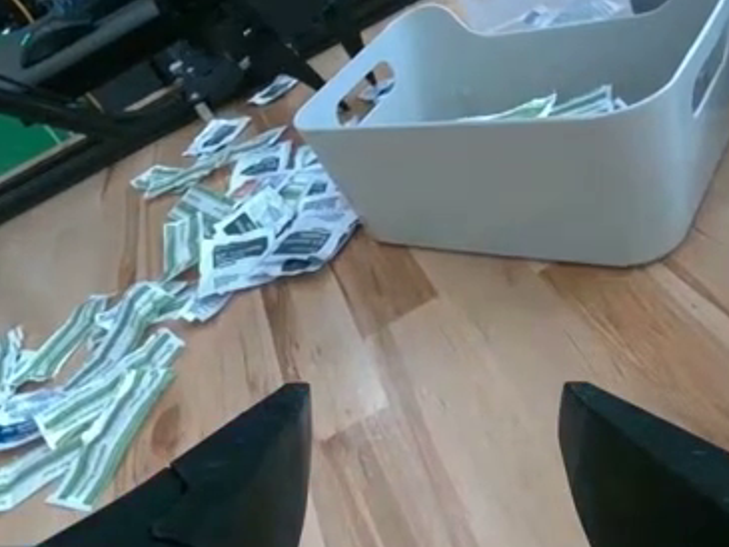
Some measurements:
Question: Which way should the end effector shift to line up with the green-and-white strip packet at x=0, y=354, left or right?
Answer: Compared with the jaws, the green-and-white strip packet at x=0, y=354 is off to the left.

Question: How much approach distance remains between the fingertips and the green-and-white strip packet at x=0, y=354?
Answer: Measured along the approach axis, the fingertips are short of the green-and-white strip packet at x=0, y=354 by 0.317 m.

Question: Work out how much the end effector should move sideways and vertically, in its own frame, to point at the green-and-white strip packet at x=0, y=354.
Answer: To line the gripper up with the green-and-white strip packet at x=0, y=354 in its own frame, it should move 0.283 m to the left and 0.144 m down.

